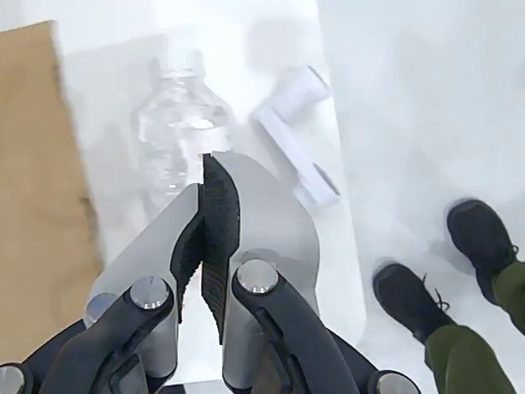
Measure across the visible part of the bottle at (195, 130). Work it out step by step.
True size: about 8.3 cm
Opposite edges: (137, 138), (230, 126)
Size in the image = sqrt((230 - 137)^2 + (138 - 126)^2) = 94 px
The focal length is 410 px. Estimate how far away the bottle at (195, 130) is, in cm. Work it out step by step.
Distance = focal length * true size / size in the image = 410 * 8.3 / 94 = 36.2 cm
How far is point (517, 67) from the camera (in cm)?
88.5
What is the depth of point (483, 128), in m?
0.915
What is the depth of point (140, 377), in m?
0.088
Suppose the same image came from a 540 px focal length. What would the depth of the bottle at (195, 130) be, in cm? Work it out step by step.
Distance = focal length * true size / size in the image = 540 * 8.3 / 94 = 47.7 cm
